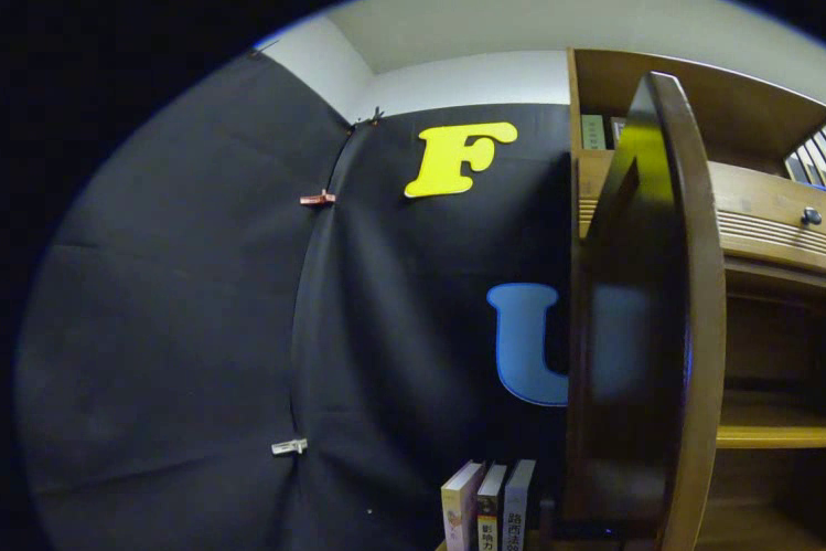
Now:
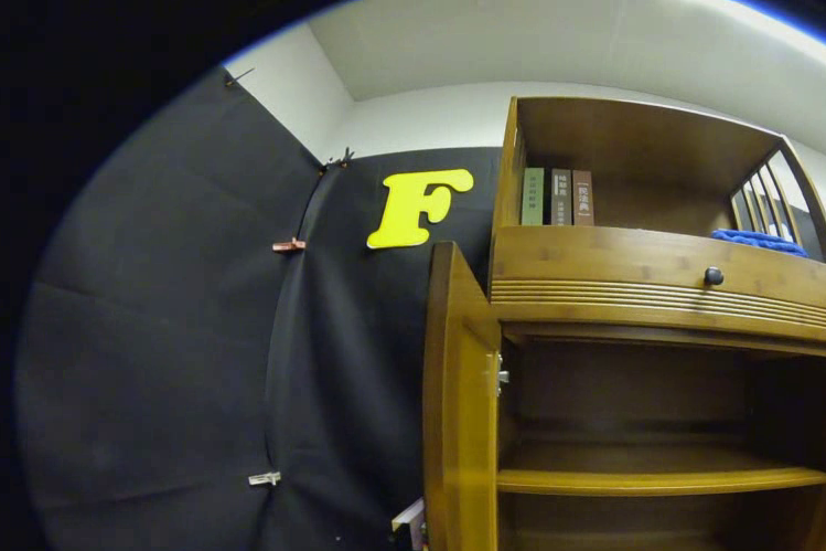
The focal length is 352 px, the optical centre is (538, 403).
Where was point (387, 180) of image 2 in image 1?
[423, 133]
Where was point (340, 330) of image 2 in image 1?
[375, 282]
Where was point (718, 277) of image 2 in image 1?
[816, 218]
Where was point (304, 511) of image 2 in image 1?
[334, 482]
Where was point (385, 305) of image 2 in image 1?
[425, 253]
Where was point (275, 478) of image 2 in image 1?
[301, 446]
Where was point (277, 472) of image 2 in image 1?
[303, 438]
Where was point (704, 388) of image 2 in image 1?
[772, 345]
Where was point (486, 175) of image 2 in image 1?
[530, 128]
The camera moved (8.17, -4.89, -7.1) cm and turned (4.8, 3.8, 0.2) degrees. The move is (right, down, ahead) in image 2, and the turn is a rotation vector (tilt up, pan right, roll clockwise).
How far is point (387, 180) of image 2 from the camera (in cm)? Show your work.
In image 1: (423, 133)
Lens distortion: too large to triangulate
Depth ≈ 80.5 cm
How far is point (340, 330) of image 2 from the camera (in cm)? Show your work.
In image 1: (375, 282)
Lens distortion: too large to triangulate
Depth ≈ 82.9 cm
